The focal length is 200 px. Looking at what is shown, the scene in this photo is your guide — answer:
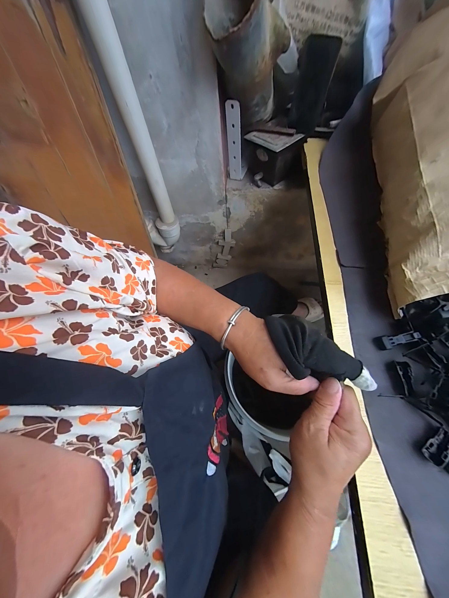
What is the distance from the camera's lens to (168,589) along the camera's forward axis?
0.492ft

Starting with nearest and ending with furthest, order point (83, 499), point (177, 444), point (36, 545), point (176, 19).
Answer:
point (36, 545) < point (83, 499) < point (177, 444) < point (176, 19)

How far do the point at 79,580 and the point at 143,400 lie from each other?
0.10 metres

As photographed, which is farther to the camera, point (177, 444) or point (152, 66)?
point (152, 66)

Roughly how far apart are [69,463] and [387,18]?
922 millimetres

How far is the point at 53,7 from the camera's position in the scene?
1.128ft

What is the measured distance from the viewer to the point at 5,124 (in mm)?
467

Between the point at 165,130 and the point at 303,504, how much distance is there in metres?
0.74

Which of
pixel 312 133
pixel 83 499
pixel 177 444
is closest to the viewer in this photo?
pixel 83 499

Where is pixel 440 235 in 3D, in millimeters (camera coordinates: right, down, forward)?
(291, -86, 270)

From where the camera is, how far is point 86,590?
0.12m

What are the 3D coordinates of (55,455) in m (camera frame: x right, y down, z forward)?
(-0.108, 0.100, 0.128)

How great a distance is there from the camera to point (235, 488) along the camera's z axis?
1.102 feet

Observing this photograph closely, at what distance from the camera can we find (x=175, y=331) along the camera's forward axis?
0.853 feet

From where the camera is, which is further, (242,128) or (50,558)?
(242,128)

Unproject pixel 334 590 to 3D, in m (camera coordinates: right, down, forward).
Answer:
(0.302, 0.804, 0.554)

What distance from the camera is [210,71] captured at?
41.0 cm

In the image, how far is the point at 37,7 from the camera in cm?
35.9

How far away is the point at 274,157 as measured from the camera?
0.56 metres

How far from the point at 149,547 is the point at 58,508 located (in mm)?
83

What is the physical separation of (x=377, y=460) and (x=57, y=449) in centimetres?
33.0

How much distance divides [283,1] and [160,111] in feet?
1.03

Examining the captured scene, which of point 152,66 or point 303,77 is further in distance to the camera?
point 303,77
